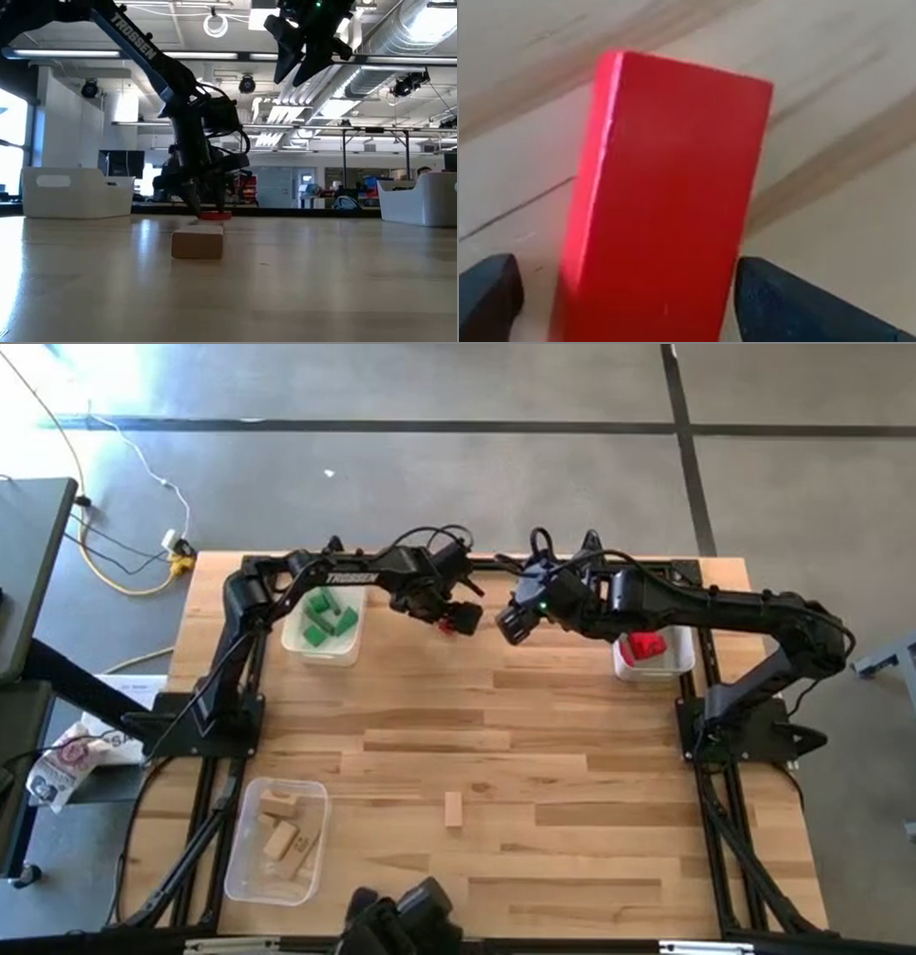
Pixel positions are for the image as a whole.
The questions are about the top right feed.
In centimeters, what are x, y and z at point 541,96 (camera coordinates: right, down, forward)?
(-2.7, -1.4, 10.1)

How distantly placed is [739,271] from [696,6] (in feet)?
0.166

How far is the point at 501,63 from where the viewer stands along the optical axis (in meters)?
0.097

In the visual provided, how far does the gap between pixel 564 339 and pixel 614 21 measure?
58 millimetres

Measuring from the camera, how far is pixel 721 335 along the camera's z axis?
0.398 feet

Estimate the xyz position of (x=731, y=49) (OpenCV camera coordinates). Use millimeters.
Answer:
(8, -24, 114)

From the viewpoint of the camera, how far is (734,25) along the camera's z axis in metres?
0.113

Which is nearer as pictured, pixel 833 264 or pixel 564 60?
pixel 564 60

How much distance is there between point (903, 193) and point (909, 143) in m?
0.011

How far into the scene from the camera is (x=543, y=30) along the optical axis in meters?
0.099

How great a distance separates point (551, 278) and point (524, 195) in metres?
0.017

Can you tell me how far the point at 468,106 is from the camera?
0.096 meters

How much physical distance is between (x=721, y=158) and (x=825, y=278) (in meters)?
0.045

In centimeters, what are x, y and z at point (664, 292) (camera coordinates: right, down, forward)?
(-0.4, 2.1, 9.9)

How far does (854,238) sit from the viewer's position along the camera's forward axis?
0.130m

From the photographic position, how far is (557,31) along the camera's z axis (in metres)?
0.100

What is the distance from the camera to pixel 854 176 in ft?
0.420

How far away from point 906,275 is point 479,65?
10.3 centimetres

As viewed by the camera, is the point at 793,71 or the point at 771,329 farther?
the point at 793,71

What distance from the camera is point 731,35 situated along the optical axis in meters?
0.113

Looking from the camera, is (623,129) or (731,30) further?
(731,30)
